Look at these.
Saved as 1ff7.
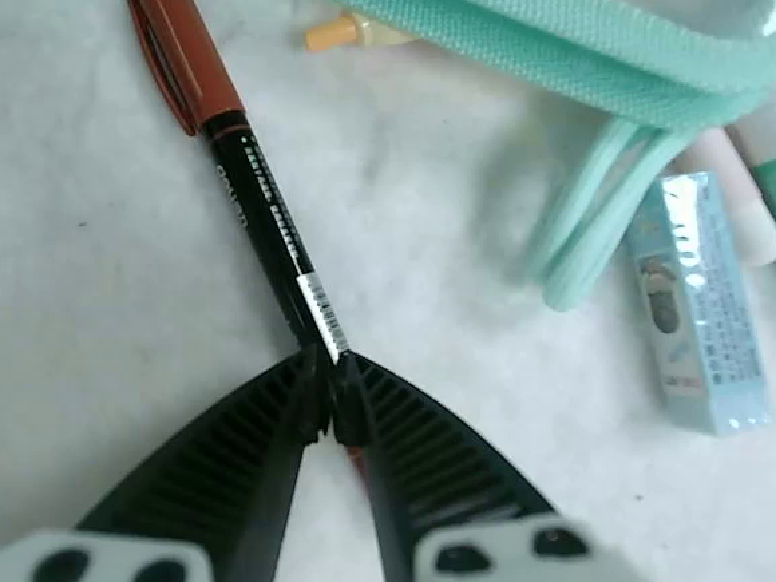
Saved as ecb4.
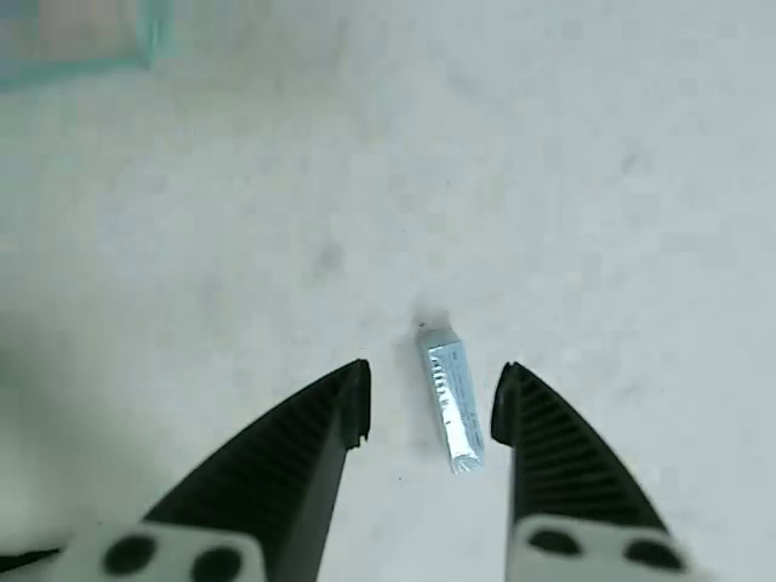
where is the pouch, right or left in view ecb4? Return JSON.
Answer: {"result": "left"}
